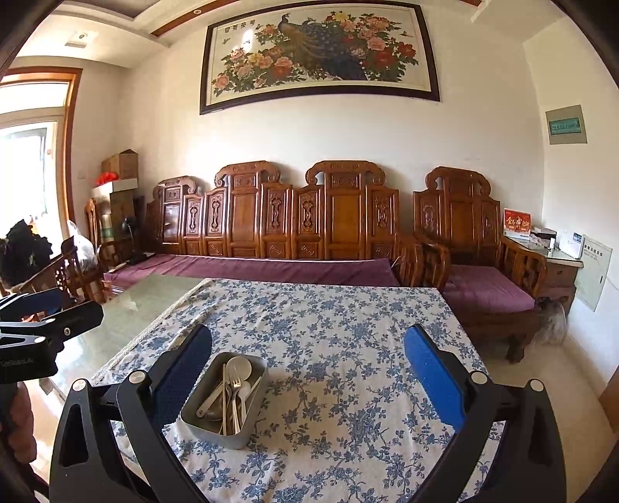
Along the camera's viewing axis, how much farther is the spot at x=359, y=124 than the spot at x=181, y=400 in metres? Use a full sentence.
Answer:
Measured from the camera, the spot at x=359, y=124 sits behind the spot at x=181, y=400 by 1.32m.
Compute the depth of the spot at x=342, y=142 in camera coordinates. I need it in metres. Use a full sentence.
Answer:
The camera is separated from the spot at x=342, y=142 by 1.46m.
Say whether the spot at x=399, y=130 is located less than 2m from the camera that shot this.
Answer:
yes
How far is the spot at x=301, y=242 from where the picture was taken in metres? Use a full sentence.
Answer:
The image puts the spot at x=301, y=242 at a depth of 1.59m.
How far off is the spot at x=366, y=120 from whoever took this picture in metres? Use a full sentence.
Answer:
The spot at x=366, y=120 appears at a camera distance of 1.38m.
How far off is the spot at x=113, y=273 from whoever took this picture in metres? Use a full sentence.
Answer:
The image puts the spot at x=113, y=273 at a depth of 1.34m.
